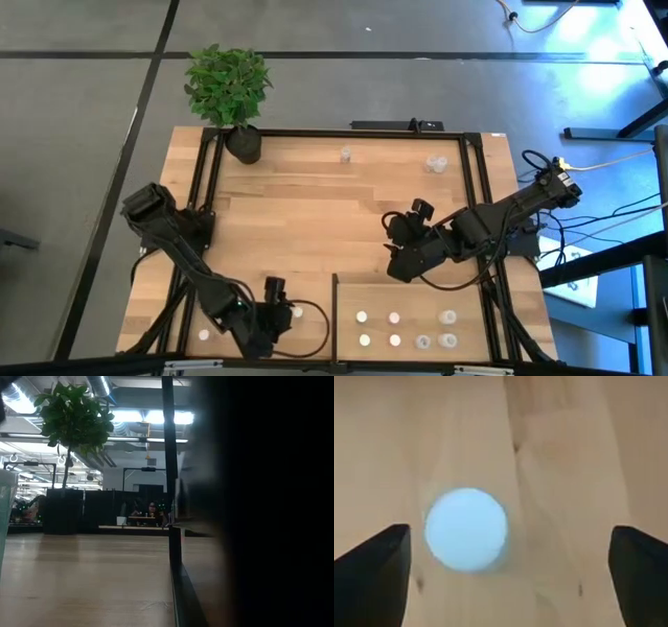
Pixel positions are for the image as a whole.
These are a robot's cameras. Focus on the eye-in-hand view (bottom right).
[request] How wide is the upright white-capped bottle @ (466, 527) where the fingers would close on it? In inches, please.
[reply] roughly 1.1in
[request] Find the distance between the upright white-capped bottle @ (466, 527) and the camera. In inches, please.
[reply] roughly 5.7in
